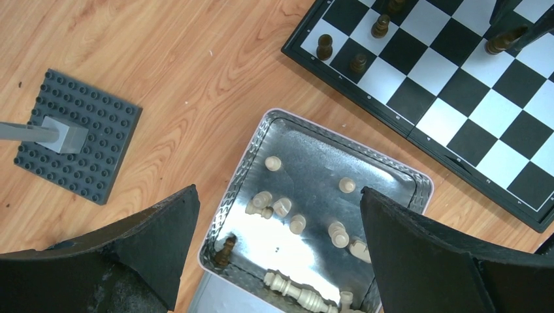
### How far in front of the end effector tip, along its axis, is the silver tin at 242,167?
Along where the gripper points, the separation between its tips and the silver tin at 242,167 is 3.8 in.

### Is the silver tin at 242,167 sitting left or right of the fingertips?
In the photo, the silver tin at 242,167 is found to the left of the gripper.

